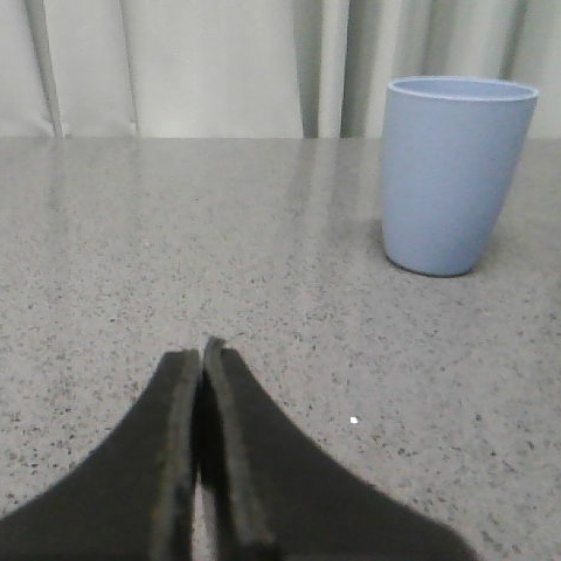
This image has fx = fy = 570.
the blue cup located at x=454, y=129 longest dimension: 5 in.
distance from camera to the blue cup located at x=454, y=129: 12 in.
